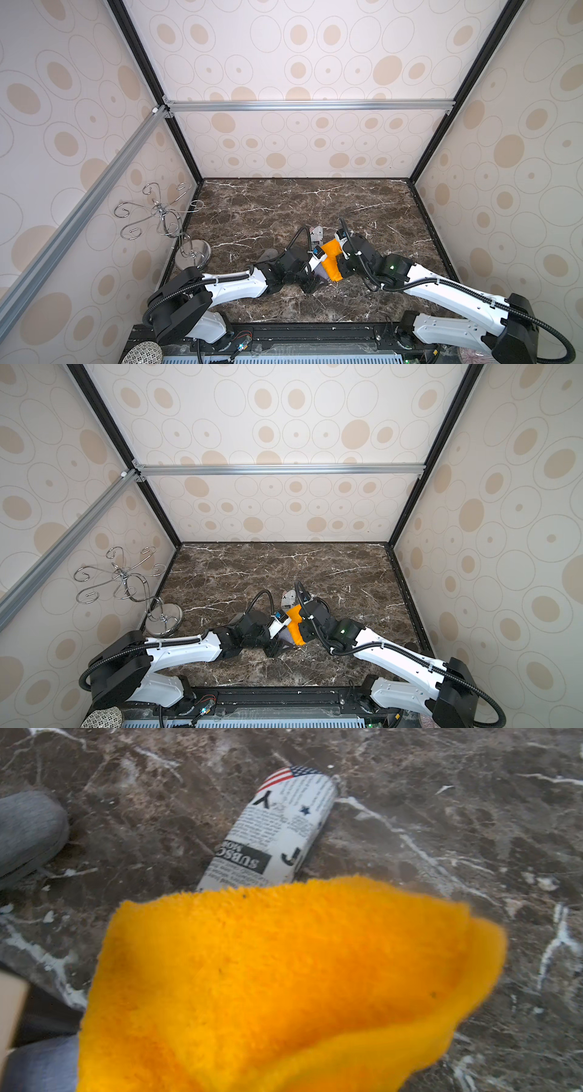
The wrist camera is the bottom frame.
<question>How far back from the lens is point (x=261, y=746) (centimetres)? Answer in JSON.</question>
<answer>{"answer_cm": 30.1}</answer>
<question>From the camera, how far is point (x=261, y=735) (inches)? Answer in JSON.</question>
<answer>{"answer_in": 12.0}</answer>
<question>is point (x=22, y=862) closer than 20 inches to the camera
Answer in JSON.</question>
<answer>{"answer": true}</answer>
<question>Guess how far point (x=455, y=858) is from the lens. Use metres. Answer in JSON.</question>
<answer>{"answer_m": 0.277}</answer>
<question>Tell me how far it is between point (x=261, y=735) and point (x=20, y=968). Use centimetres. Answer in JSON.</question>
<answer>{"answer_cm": 28.3}</answer>
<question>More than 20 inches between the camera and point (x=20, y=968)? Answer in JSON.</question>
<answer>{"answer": false}</answer>
